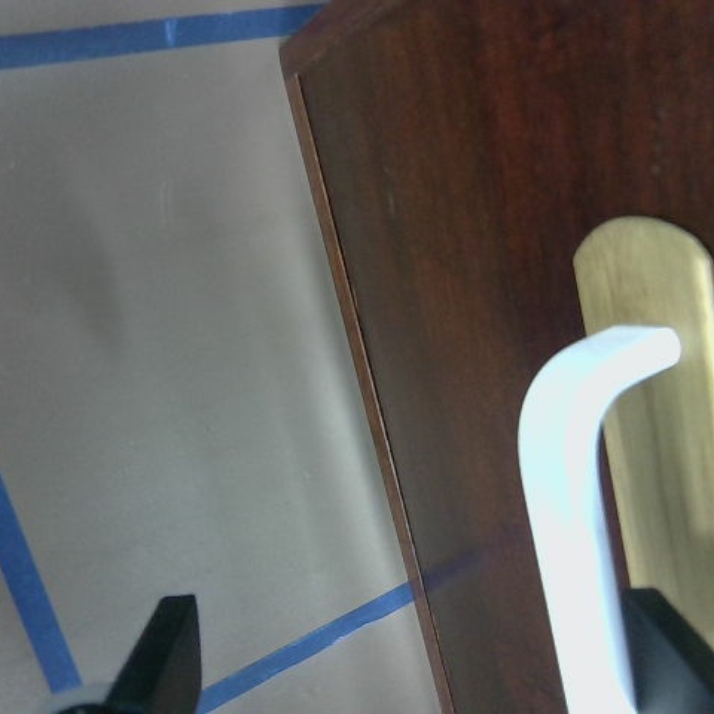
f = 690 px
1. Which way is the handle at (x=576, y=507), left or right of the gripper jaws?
Pretty sure it's right.
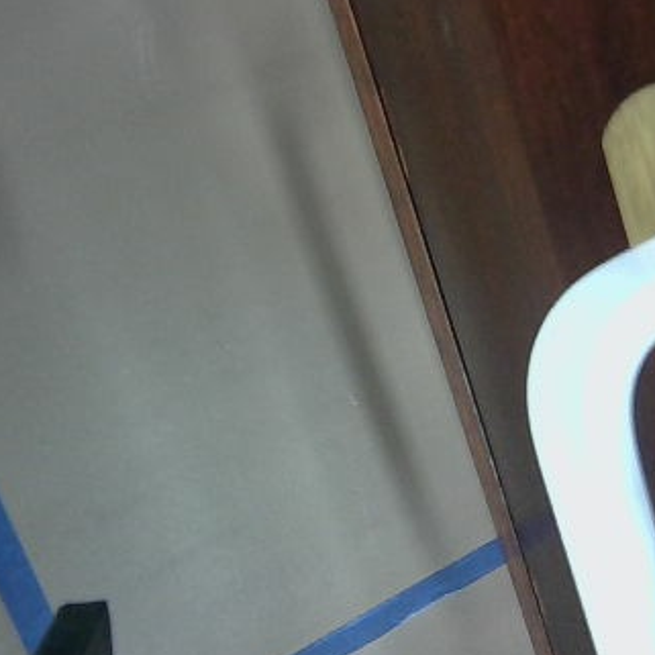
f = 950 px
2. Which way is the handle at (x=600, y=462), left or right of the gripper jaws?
Pretty sure it's right.
